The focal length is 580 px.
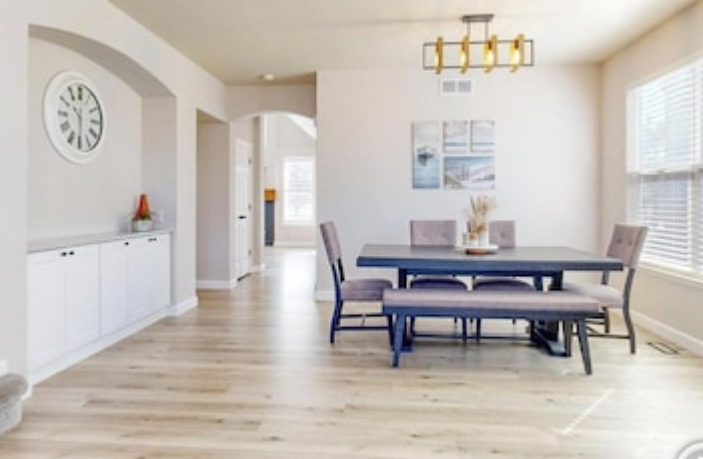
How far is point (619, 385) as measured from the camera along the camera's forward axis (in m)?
3.78

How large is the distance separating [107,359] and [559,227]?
488 centimetres

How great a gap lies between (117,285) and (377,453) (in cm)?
274

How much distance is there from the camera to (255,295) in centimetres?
694

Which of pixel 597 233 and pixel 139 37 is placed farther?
pixel 597 233

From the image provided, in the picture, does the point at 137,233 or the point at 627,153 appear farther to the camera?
the point at 627,153

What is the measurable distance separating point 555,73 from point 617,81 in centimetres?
68

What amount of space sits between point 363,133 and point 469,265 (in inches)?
112

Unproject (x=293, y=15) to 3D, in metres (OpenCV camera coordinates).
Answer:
(-0.47, -1.69, 4.51)

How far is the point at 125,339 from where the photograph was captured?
4.57 m

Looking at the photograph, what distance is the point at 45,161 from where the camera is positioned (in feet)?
13.5

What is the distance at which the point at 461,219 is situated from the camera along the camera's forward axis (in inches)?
261

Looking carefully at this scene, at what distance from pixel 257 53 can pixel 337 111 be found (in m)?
1.26

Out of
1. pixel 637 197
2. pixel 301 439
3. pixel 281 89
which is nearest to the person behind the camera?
pixel 301 439

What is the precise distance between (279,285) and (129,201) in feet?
9.30

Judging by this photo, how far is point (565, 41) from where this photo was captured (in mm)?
5525

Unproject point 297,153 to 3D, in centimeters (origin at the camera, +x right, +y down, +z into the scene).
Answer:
(-137, -186, 1402)

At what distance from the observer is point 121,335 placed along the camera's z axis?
15.0 ft

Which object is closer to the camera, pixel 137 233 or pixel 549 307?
pixel 549 307

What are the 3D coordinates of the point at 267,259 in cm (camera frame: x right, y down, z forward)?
(-170, 58, 1132)

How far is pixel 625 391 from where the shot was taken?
3659 mm

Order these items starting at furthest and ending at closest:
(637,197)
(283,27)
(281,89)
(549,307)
(281,89), (637,197), (283,27), (549,307)

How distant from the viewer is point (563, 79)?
658 cm
